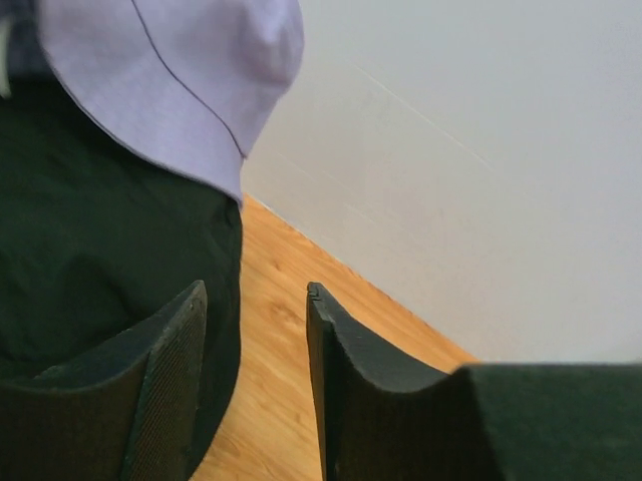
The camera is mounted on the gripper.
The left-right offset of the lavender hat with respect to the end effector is 0.04 meters to the left.
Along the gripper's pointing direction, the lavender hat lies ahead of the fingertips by 0.13 meters.
